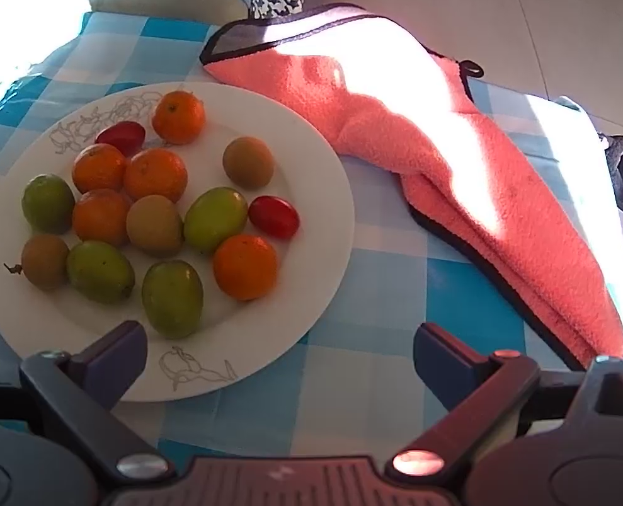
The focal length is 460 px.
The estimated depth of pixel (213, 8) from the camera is 14 inches.
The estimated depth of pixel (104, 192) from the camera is 9 inches.
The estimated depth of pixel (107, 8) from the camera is 14 inches.
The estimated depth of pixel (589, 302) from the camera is 8 inches.
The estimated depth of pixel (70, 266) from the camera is 8 inches.
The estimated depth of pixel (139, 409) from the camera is 8 inches.
